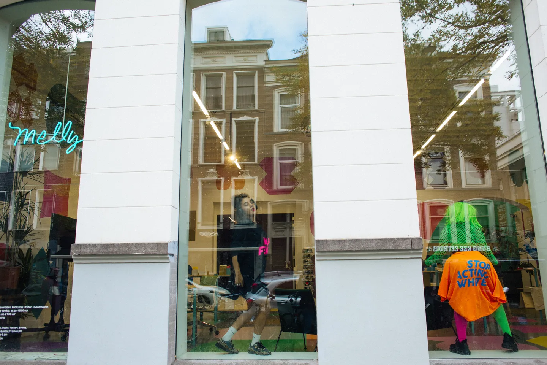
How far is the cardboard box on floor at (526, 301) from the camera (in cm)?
452.7
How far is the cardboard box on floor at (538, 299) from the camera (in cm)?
450.0
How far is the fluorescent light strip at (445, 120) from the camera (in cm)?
598.0
